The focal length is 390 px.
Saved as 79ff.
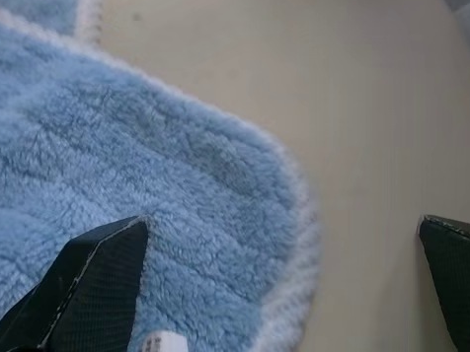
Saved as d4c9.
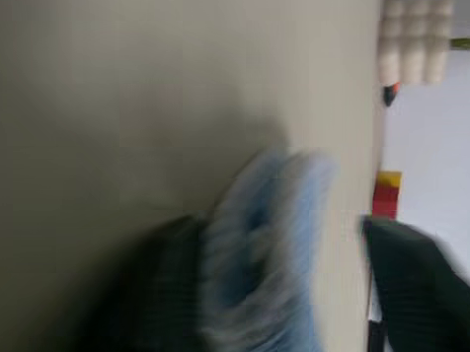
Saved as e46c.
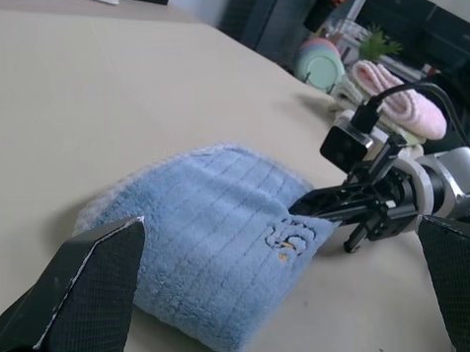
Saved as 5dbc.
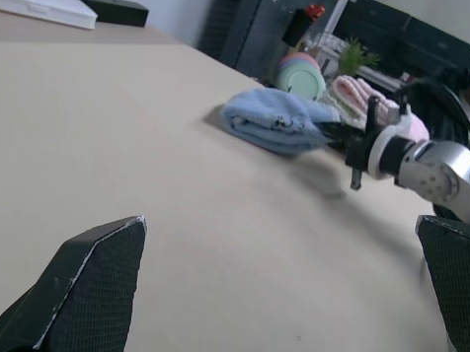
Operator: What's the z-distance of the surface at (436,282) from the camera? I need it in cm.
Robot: 8.9 cm.
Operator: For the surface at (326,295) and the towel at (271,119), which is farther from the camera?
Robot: The towel at (271,119).
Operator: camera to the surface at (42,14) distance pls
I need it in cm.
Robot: 62.3 cm.
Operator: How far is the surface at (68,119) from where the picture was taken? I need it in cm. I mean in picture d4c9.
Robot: 6.2 cm.
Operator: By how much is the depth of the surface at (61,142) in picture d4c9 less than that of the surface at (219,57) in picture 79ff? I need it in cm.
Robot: 7.5 cm.
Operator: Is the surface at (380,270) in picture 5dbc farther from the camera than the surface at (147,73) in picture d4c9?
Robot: Yes.
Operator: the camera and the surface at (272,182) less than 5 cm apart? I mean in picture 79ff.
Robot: No.
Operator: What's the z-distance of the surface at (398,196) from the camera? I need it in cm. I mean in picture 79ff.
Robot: 10.4 cm.
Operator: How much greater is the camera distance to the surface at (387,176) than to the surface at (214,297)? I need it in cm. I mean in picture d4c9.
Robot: 57.3 cm.
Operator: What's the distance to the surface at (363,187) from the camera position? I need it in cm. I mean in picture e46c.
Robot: 30.9 cm.
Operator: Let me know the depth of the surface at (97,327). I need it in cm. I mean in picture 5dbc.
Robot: 7.2 cm.
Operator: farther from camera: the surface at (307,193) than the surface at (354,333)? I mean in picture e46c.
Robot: Yes.
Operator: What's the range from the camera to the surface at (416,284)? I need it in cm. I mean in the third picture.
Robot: 34.9 cm.
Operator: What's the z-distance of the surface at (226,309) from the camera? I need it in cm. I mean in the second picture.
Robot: 8.2 cm.
